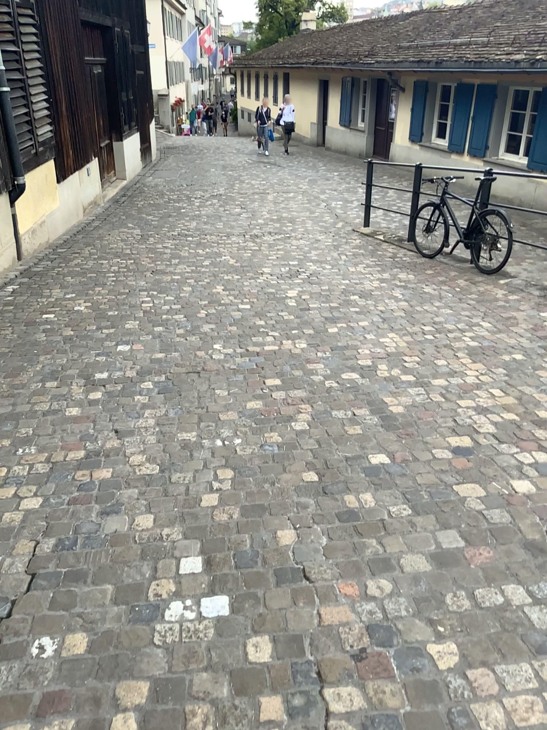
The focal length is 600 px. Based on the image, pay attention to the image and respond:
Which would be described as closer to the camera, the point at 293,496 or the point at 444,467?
the point at 293,496

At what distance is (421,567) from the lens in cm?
206

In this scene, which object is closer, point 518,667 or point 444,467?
point 518,667

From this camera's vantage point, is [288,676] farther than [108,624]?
No

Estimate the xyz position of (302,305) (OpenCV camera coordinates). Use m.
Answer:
(0.24, -0.42, 4.94)

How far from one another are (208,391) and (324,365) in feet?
2.60

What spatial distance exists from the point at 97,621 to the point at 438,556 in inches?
45.7

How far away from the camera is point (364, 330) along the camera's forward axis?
442 cm

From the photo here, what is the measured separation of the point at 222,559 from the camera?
2139mm

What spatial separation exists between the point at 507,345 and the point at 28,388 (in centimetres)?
312

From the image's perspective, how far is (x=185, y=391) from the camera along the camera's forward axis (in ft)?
11.7

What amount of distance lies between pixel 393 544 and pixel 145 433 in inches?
56.1

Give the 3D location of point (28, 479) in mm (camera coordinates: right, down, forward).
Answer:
(-1079, 540, 2676)

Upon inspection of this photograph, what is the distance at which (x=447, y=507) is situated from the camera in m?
2.40

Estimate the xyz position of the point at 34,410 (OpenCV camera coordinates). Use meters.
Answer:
(-1.31, 0.30, 3.33)

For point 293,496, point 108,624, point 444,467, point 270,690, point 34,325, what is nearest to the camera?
point 270,690

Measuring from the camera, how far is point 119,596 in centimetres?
197

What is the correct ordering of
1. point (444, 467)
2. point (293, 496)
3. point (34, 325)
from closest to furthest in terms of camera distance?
point (293, 496)
point (444, 467)
point (34, 325)

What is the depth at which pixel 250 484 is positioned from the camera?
2.60 metres

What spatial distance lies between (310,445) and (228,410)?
59cm

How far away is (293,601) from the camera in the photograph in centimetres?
193

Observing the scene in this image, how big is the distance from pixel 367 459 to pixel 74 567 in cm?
134

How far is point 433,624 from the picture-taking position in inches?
71.7
